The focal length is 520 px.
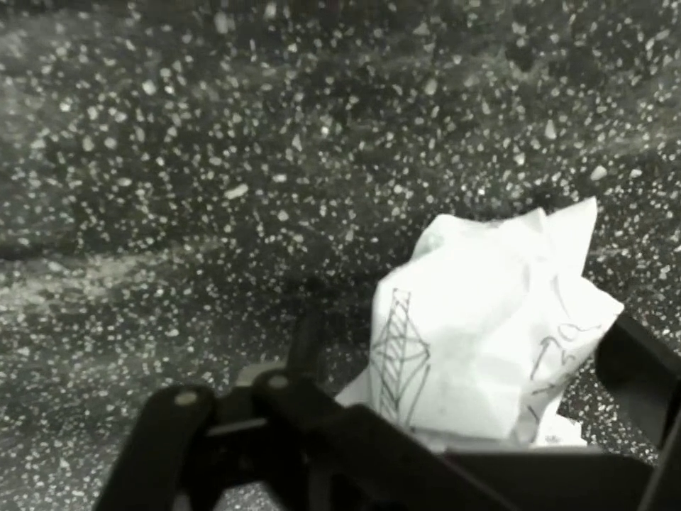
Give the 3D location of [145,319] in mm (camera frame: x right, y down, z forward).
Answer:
(-63, 21, 173)

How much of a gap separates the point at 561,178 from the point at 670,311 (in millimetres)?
70

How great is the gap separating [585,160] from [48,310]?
17.0 centimetres

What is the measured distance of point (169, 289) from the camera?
0.166 metres

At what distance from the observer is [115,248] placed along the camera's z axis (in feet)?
0.518

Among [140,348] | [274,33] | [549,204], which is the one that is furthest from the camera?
[140,348]

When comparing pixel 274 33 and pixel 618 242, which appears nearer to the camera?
pixel 274 33

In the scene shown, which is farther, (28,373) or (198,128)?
(28,373)

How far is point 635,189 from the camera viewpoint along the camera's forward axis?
149 millimetres

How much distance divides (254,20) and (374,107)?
3.6 centimetres

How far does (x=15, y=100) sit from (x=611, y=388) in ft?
0.588

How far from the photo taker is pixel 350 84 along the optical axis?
0.133 m

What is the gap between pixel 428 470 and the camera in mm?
80

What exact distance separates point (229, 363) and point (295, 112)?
93mm

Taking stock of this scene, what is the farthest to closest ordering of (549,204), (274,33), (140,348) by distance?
(140,348)
(549,204)
(274,33)

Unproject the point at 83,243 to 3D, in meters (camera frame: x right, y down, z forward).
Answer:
(-0.075, -0.004, 0.157)

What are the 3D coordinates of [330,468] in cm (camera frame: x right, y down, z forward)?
(-0.2, 3.7, 9.0)

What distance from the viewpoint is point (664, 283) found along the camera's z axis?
0.167m

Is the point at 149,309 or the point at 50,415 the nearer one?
the point at 149,309

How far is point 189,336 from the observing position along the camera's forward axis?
6.98 inches

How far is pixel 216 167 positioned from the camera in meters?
0.144

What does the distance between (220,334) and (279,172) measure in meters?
0.063

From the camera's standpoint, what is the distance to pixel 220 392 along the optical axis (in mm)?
191
